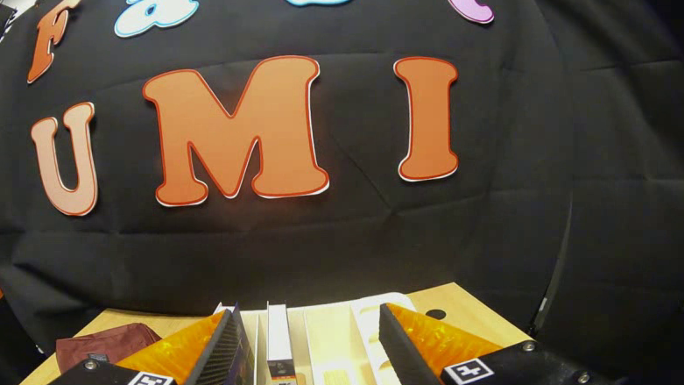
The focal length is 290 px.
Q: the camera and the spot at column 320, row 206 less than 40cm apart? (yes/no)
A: no
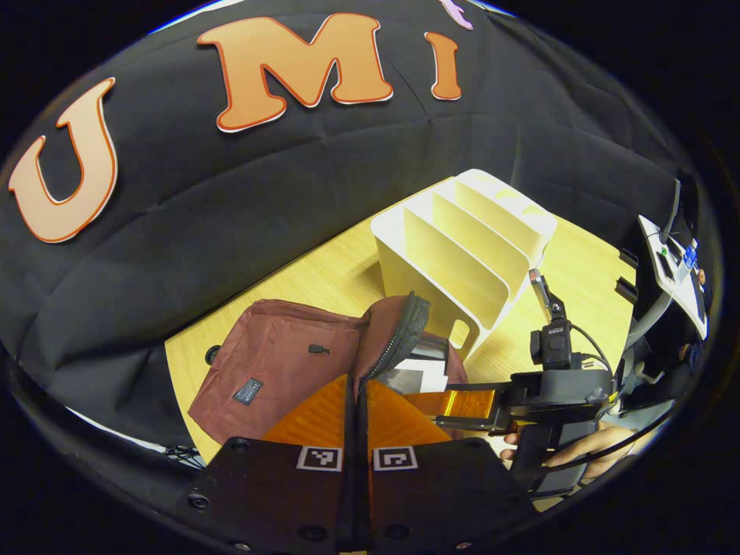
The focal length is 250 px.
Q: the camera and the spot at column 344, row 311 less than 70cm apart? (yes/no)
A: yes
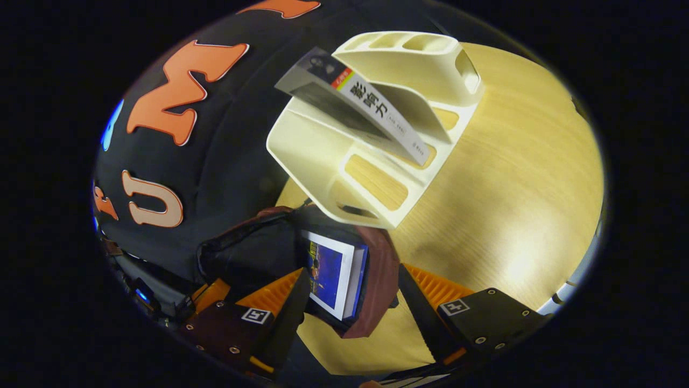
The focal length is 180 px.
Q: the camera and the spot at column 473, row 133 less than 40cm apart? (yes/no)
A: yes
